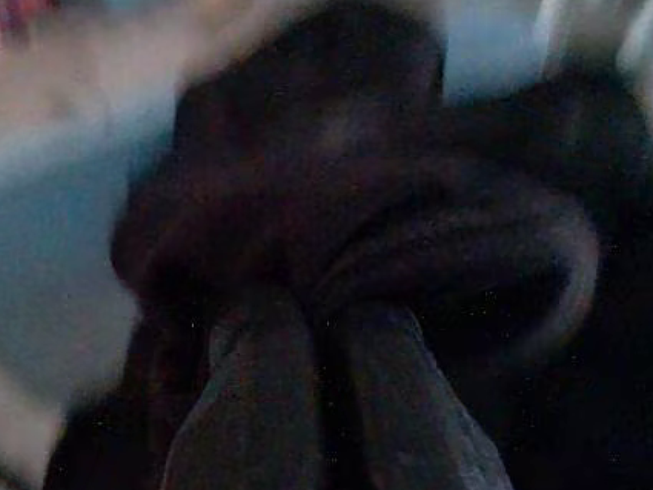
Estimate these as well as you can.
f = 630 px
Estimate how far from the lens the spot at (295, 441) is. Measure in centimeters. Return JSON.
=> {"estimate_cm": 5.8}
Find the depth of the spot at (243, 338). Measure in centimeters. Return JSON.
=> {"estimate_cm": 7.3}
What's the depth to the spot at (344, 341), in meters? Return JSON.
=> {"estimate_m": 0.075}
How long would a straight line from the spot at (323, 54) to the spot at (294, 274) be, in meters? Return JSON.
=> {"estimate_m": 0.197}
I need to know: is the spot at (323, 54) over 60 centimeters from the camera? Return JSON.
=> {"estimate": false}
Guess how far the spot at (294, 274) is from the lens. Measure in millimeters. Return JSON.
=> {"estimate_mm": 87}
